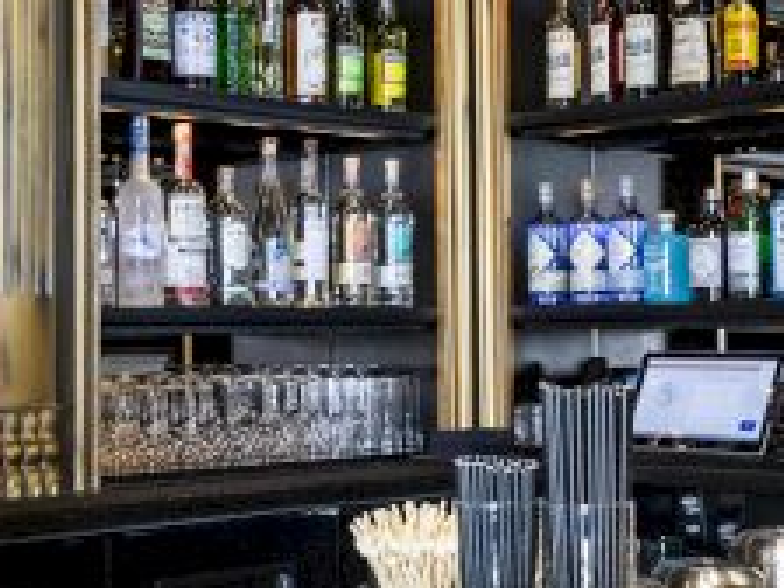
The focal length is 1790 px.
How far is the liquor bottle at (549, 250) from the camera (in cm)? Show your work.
Opposite edges: (547, 179), (546, 306)
Real size: about 28.1 cm
Size in the image = sqrt((547 - 546)^2 + (306 - 179)^2) = 127 px
Distance from the camera = focal length * real size / size in the image = 1790 * 28.1 / 127 = 396.1 cm
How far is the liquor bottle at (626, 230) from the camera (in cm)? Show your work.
Opposite edges: (626, 174), (626, 302)
Real size: about 27.8 cm
Size in the image = 302 - 174 = 128 px
Distance from the camera = focal length * real size / size in the image = 1790 * 27.8 / 128 = 388.8 cm
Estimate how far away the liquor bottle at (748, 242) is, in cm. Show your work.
Opposite edges: (746, 168), (746, 299)
Real size: about 27.6 cm
Size in the image = 299 - 168 = 131 px
Distance from the camera = focal length * real size / size in the image = 1790 * 27.6 / 131 = 377.1 cm
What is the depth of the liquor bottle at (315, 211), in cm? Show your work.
Opposite edges: (313, 138), (312, 305)
Real size: about 36.1 cm
Size in the image = sqrt((313 - 312)^2 + (305 - 138)^2) = 167 px
Distance from the camera = focal length * real size / size in the image = 1790 * 36.1 / 167 = 386.9 cm
